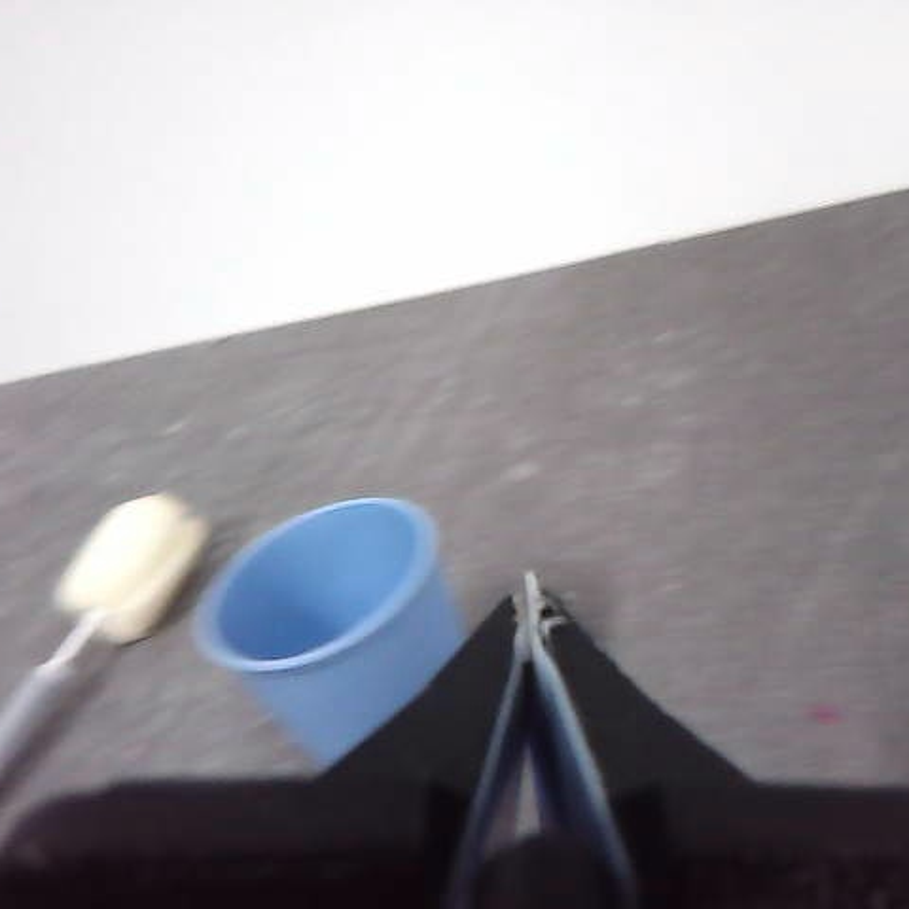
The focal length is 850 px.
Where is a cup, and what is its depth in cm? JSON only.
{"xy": [330, 614], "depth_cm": 33.6}
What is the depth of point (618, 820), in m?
0.072
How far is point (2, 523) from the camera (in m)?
0.664
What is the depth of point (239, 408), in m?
0.716
